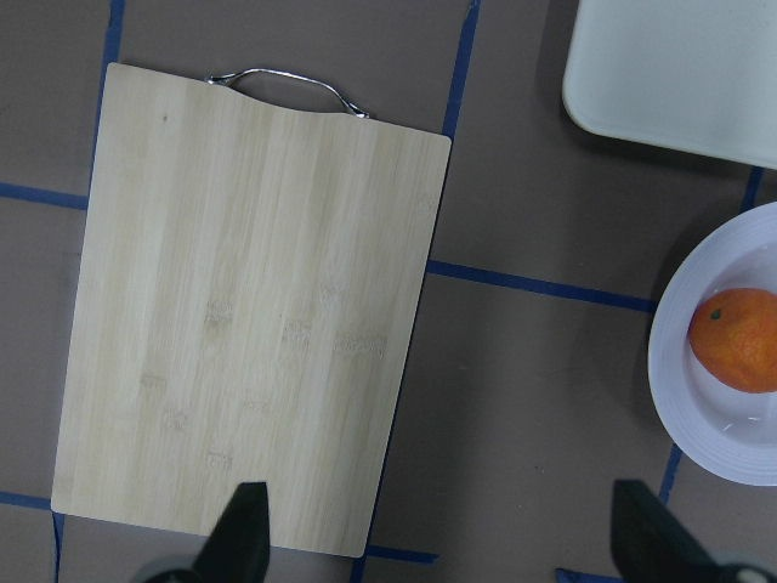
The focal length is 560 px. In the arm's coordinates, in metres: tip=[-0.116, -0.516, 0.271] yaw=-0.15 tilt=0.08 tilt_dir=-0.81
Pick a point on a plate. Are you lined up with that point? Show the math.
Plate: at (724, 425)
Going straight down, the gripper lands at: (387, 317)
Offset right in the picture ≈ 0.263 m
Offset up in the picture ≈ -0.091 m
Picture right, in the arm's axes = (cos(yaw), sin(yaw)) = (cos(-0.15), sin(-0.15)) = (0.989, -0.149)
Picture up, in the arm's axes = (-sin(yaw), cos(yaw)) = (0.149, 0.989)
Move = offset right · picture right + offset up · picture up = 0.263 · (0.989, -0.149) + (-0.091) · (0.149, 0.989) = (0.247, -0.129) m
New position = tip + move = (-0.116, -0.516) + (0.247, -0.129) = (0.131, -0.645) m
Length of the move = √(0.247² + (-0.129)²) = 0.279 m
Lined up (within 0.02 m)? 0.279 ≥ 0.02, so no
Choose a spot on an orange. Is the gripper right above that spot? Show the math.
Orange: at (732, 330)
Going straight down, the gripper lands at: (387, 317)
Offset right in the picture ≈ 0.240 m
Offset up in the picture ≈ -0.006 m
Picture right, in the arm's axes = (cos(yaw), sin(yaw)) = (cos(-0.15), sin(-0.15)) = (0.989, -0.149)
Picture up, in the arm's axes = (-sin(yaw), cos(yaw)) = (0.149, 0.989)
Move = offset right · picture right + offset up · picture up = 0.240 · (0.989, -0.149) + (-0.006) · (0.149, 0.989) = (0.236, -0.042) m
New position = tip + move = (-0.116, -0.516) + (0.236, -0.042) = (0.120, -0.558) m
Length of the move = √(0.236² + (-0.042)²) = 0.240 m
Lined up (within 0.02 m)? 0.240 ≥ 0.02, so no
